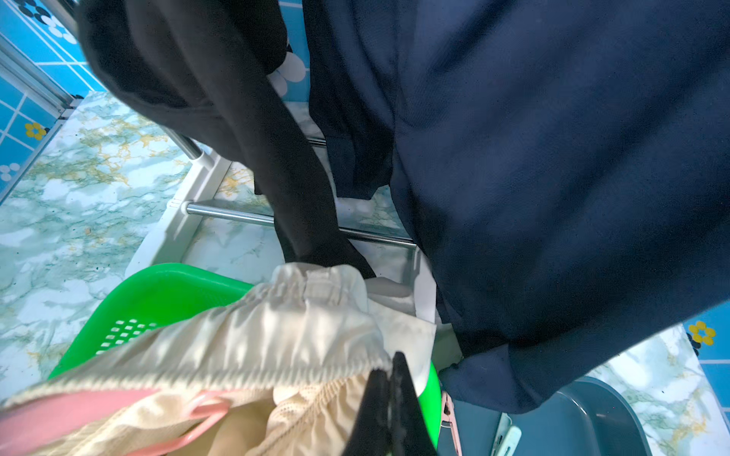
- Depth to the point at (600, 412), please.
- 30.9 centimeters
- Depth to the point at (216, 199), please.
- 44.9 centimeters
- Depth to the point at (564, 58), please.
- 10.4 centimeters
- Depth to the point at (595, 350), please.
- 15.3 centimeters
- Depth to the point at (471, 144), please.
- 16.9 centimeters
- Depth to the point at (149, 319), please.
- 31.3 centimeters
